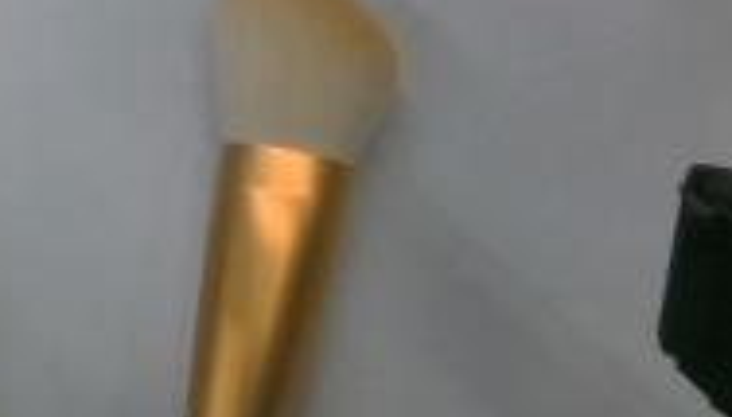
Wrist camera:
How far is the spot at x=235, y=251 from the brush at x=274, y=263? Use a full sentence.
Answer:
The actual distance between the spot at x=235, y=251 and the brush at x=274, y=263 is close to 0.7 cm.
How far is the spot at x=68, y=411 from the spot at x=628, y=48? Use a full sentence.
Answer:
The actual distance between the spot at x=68, y=411 and the spot at x=628, y=48 is close to 11.9 cm.
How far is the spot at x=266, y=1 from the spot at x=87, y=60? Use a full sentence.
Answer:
The actual distance between the spot at x=266, y=1 and the spot at x=87, y=60 is close to 4.1 cm.
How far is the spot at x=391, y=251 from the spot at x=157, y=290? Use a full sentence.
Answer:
The actual distance between the spot at x=391, y=251 and the spot at x=157, y=290 is close to 4.2 cm.
